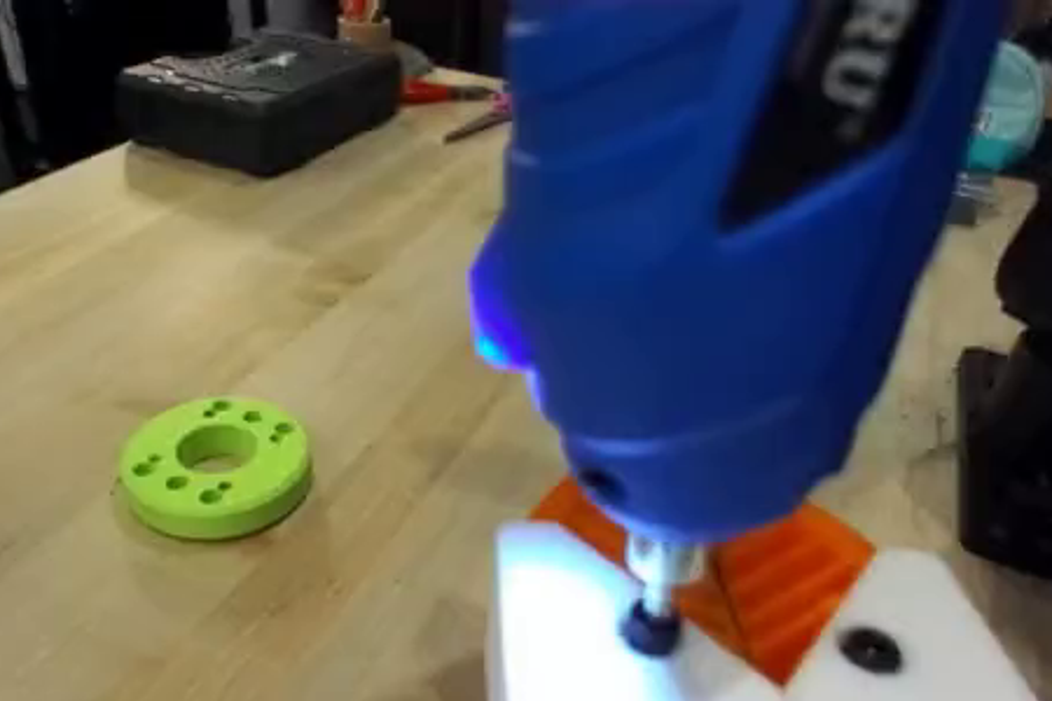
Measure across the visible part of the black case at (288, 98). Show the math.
Actual size ≈ 26.7 cm
Endpoints: (133, 137), (401, 70)
Size in the image = √((401 − 133)² + (137 − 70)²) = 276 px
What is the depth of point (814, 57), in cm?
9.0
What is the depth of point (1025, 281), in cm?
37.6
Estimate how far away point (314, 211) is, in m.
0.675
